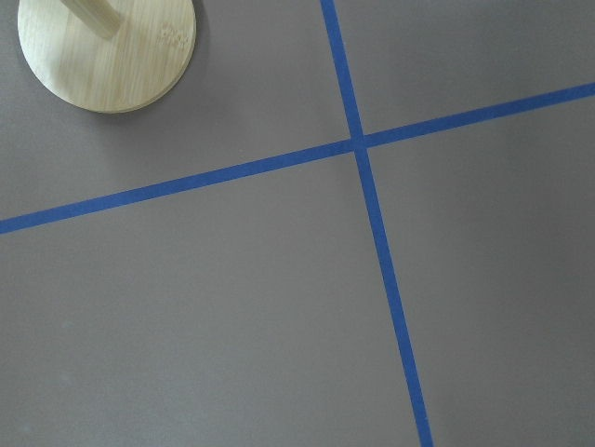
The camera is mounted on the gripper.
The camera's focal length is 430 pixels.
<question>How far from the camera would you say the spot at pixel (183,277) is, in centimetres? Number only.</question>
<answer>33.3</answer>
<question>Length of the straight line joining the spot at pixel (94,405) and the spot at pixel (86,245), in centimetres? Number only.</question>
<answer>12.5</answer>
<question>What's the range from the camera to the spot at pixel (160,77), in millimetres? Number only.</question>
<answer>314</answer>
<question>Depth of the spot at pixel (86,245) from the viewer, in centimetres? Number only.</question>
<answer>33.0</answer>
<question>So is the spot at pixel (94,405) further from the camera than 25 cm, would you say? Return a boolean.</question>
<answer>true</answer>
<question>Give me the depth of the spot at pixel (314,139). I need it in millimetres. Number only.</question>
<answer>330</answer>
